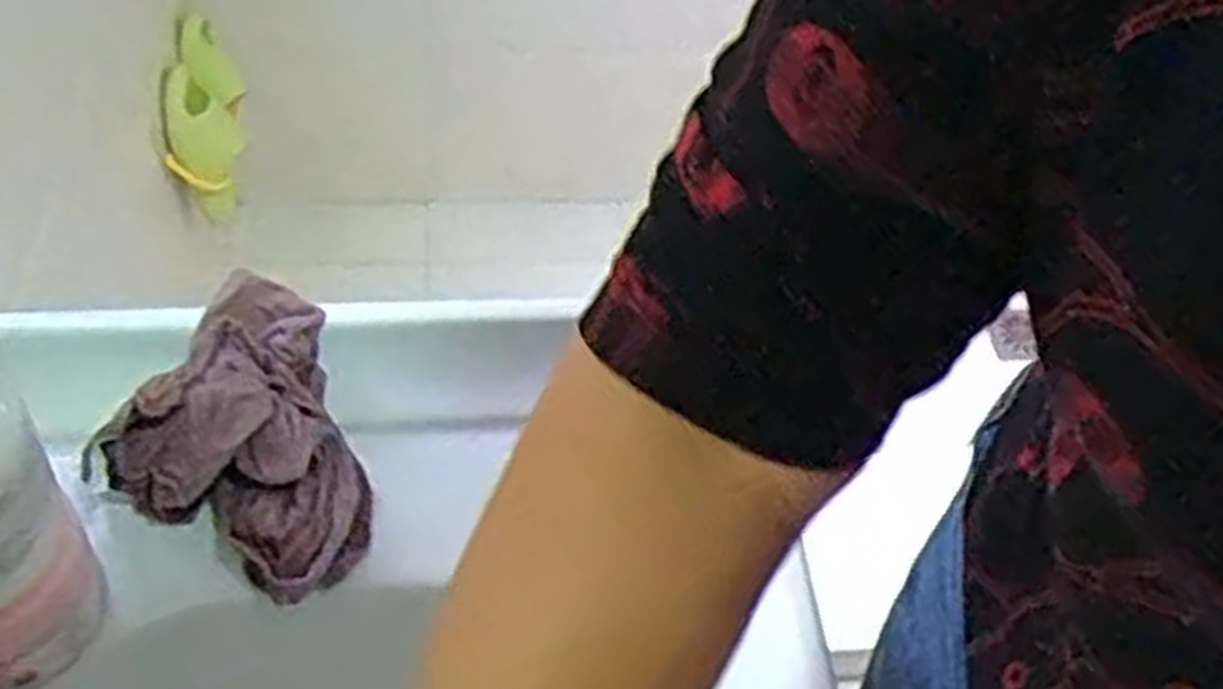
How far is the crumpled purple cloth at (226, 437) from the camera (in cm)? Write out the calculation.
Endpoints: (123, 403), (366, 555)
Physical size ~ 13.5 cm
Apparent size = sqrt((366 - 123)**2 + (555 - 403)**2) = 287 px
Focal length ~ 1200 px
Distance = focal length * physical size / apparent size = 1200 * 13.5 / 287 = 56.4 cm
